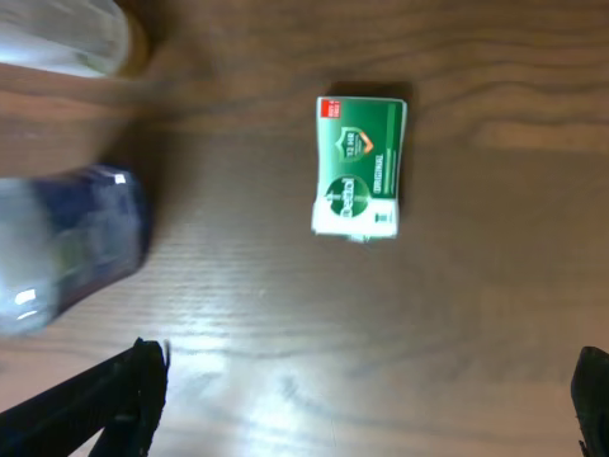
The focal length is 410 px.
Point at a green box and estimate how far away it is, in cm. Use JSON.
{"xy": [362, 122], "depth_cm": 25.2}
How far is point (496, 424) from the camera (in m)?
0.327
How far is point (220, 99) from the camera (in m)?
0.274
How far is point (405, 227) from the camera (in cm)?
29.4
